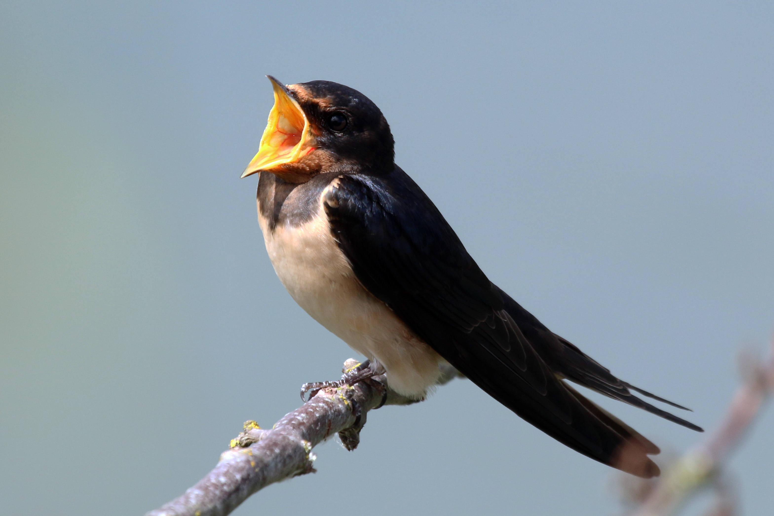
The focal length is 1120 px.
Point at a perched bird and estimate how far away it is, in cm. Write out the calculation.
Position in the image: (416, 278)
Edges: (261, 138), (651, 476)
Size in the image = sqrt((651 - 261)^2 + (476 - 138)^2) = 516 px
True size: about 13.8 cm
Depth = focal length * true size / size in the image = 1120 * 13.8 / 516 = 30.0 cm
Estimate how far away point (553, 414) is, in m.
0.30
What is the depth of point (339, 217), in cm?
29.0
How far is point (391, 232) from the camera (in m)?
0.30
